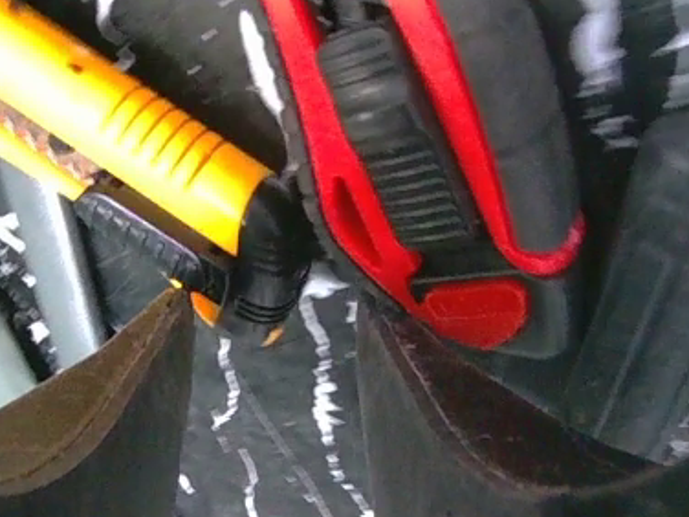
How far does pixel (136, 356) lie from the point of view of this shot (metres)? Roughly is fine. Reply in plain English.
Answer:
Pixel (136, 356) is at a depth of 0.10 m.
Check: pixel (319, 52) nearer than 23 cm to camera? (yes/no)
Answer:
Yes
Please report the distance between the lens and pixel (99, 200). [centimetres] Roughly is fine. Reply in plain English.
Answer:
Seen from the camera, pixel (99, 200) lies at a depth of 14 cm.
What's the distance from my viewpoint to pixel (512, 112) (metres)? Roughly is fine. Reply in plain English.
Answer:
Pixel (512, 112) has a depth from the camera of 0.10 m.
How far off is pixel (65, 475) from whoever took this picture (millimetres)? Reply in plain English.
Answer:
Pixel (65, 475) appears at a camera distance of 64 mm.
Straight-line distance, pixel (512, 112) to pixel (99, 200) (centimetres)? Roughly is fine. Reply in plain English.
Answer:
distance from pixel (512, 112) to pixel (99, 200) is roughly 7 cm
